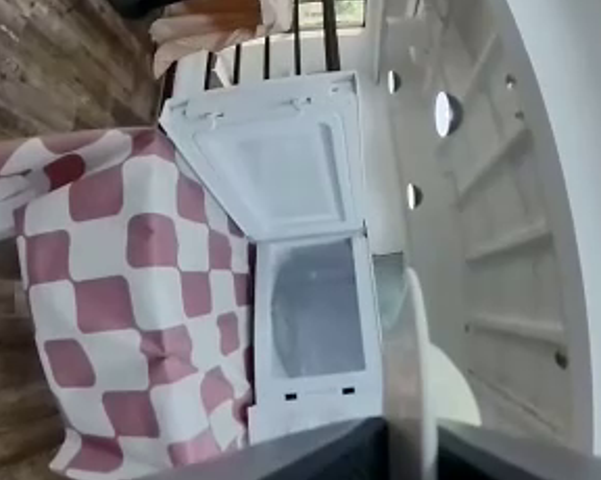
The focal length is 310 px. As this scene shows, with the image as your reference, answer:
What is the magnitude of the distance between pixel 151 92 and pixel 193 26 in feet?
1.39

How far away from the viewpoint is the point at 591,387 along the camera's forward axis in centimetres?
114.0

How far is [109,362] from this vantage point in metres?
0.38

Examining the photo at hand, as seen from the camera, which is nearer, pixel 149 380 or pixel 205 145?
pixel 149 380

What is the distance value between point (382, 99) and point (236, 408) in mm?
6197

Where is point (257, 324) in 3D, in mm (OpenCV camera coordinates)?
(-88, 165, 622)

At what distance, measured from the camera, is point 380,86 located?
5664 mm

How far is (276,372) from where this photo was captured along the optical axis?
561mm

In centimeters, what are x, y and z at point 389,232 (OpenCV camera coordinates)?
(162.5, -14.8, 566.5)

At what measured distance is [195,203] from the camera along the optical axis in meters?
0.50

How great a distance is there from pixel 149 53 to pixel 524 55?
7.351 ft

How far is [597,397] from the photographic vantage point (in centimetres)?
111.4

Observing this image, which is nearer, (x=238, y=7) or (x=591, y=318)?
(x=591, y=318)

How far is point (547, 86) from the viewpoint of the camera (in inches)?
56.56

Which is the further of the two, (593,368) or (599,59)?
(599,59)

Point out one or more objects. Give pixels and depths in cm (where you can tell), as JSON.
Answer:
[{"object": "dish", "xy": [410, 353]}, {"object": "microwave", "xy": [307, 291], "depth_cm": 64.5}]

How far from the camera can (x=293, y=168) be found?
49.7 cm

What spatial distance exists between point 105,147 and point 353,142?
33.7cm
